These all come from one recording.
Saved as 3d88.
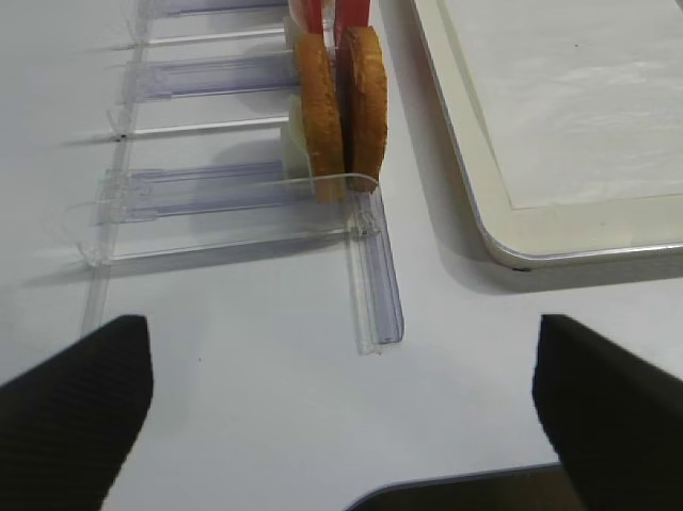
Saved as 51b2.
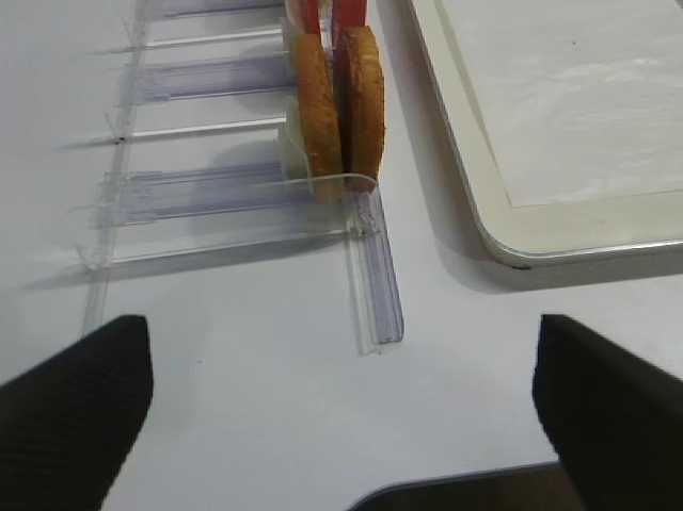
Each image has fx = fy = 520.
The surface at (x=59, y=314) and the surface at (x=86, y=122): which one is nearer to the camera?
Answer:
The surface at (x=59, y=314).
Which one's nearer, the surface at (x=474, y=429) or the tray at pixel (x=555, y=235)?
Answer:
The surface at (x=474, y=429).
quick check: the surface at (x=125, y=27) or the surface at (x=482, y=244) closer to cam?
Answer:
The surface at (x=482, y=244).
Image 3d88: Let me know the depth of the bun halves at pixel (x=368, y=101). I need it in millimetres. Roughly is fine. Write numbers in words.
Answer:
Two hundred sixty-eight millimetres.
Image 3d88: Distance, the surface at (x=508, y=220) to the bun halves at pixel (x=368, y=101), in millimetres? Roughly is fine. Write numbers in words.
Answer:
One hundred twenty-nine millimetres.
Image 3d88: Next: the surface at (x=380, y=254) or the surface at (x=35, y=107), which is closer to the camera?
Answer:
The surface at (x=380, y=254).
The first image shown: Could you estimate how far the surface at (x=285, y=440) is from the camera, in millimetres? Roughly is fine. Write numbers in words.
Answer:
Two hundred sixty-seven millimetres.
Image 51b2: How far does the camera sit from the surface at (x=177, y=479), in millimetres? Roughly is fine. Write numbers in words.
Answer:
Two hundred fifty-nine millimetres.
